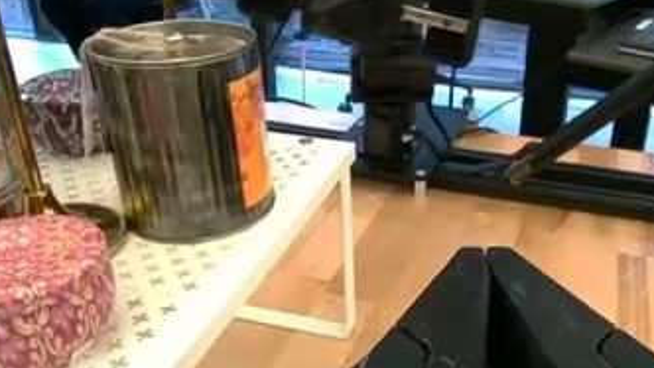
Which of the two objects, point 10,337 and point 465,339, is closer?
point 465,339

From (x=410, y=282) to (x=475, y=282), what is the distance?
46.5cm

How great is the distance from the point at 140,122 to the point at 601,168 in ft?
1.813

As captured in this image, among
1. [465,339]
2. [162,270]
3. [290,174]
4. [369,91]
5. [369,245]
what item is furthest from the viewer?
[369,91]

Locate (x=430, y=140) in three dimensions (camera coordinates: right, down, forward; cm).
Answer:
(12.0, -4.9, 72.0)

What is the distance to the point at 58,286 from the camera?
231mm

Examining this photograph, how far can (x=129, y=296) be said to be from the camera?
287 mm

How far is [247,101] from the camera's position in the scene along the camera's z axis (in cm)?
30.8

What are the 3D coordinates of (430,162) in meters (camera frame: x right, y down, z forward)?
(0.117, -0.024, 0.702)

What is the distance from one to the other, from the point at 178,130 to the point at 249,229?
2.48 inches

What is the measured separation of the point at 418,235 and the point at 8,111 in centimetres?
39.0

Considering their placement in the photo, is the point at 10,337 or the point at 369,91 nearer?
the point at 10,337

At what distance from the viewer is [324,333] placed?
19.28 inches

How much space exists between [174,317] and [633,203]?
1.669 ft

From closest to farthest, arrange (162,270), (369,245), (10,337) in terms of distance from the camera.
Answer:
(10,337) → (162,270) → (369,245)

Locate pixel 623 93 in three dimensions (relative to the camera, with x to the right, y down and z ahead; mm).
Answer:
(283, -86, 572)

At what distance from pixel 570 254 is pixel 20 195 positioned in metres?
0.444

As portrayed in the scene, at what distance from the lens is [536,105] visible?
1012mm

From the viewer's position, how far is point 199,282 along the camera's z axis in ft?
0.961

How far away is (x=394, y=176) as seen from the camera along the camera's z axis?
0.696 metres

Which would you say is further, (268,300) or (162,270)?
(268,300)

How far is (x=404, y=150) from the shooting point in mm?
697

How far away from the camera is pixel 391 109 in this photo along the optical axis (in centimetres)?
67.7
